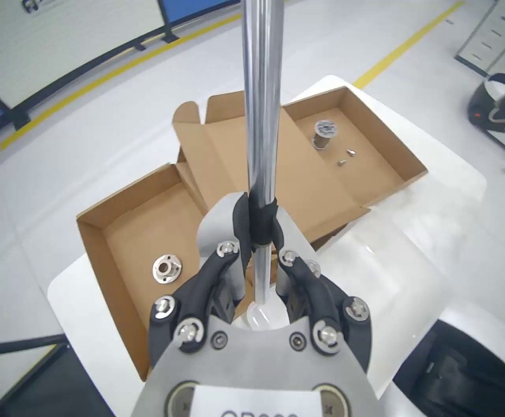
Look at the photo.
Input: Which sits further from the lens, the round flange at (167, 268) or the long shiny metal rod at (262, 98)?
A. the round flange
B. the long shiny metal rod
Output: A
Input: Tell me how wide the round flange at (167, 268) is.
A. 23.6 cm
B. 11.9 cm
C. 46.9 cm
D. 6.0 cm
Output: D
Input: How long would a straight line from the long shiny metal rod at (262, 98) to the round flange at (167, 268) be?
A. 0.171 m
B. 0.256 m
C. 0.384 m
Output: C
